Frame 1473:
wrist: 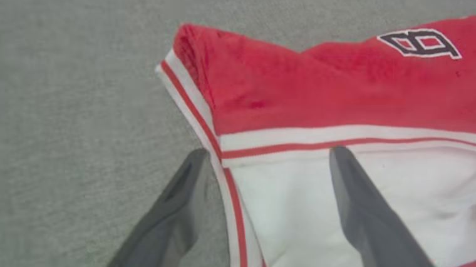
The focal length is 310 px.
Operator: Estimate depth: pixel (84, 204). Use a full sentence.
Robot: The estimated depth of pixel (84, 204) from the camera is 16.0 centimeters.
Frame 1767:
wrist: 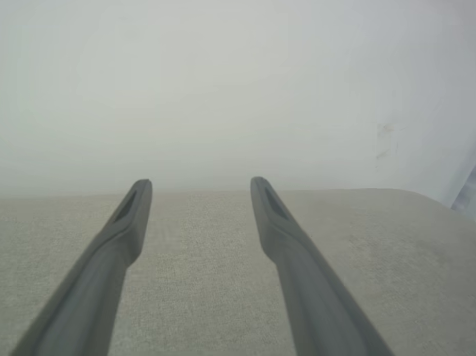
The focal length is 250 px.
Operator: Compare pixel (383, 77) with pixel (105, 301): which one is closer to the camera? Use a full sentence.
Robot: Looking at pixel (383, 77) and pixel (105, 301), the camera sits closer to pixel (105, 301).
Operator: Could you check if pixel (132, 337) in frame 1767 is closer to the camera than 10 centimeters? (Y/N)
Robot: N
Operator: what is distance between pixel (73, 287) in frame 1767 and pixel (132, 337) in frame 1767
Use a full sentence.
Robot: The estimated distance from pixel (132, 337) in frame 1767 to pixel (73, 287) in frame 1767 is 18.2 centimeters.
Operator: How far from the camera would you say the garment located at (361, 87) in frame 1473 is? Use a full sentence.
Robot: The camera depth at the garment located at (361, 87) in frame 1473 is 19.5 centimeters.
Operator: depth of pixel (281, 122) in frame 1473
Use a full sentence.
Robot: Measured from the camera, pixel (281, 122) in frame 1473 is 18.0 centimeters away.
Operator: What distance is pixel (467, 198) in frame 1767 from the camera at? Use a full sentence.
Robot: The camera is separated from pixel (467, 198) in frame 1767 by 104.8 centimeters.
